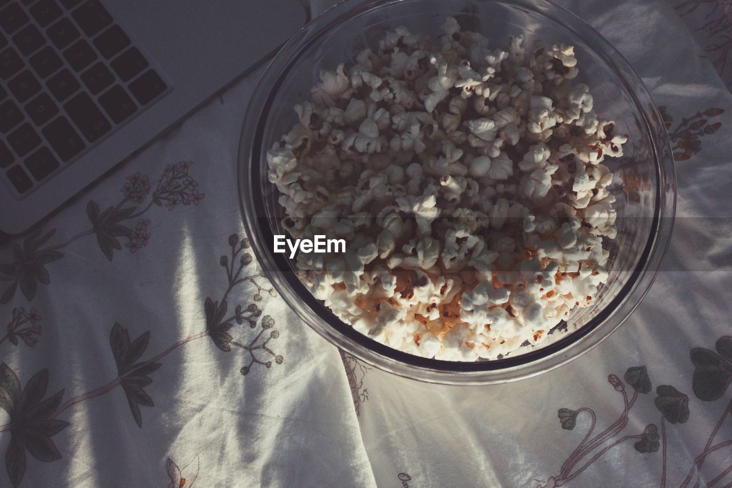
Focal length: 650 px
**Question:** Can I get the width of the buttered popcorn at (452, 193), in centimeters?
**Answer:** approx. 17 centimeters

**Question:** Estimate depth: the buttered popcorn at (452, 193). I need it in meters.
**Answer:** approx. 0.32 meters

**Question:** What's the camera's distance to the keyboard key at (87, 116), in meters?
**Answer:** approx. 0.39 meters

